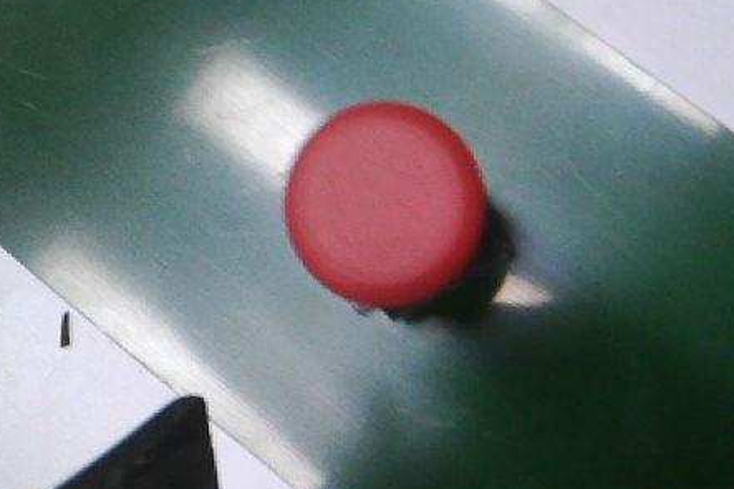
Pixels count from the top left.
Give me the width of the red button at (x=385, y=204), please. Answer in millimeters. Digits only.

34

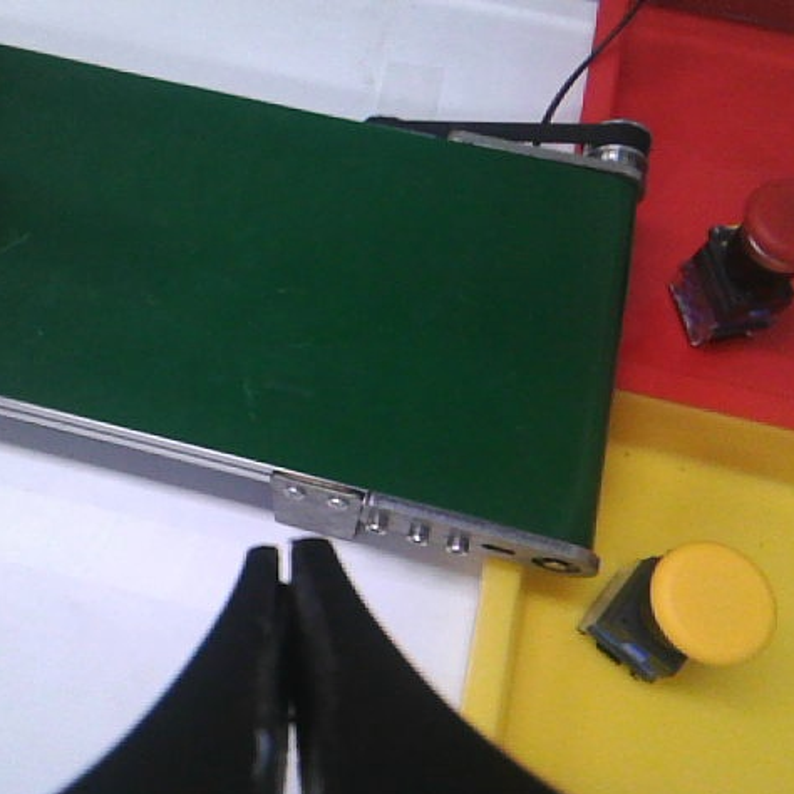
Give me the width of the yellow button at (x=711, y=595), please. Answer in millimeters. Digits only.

38

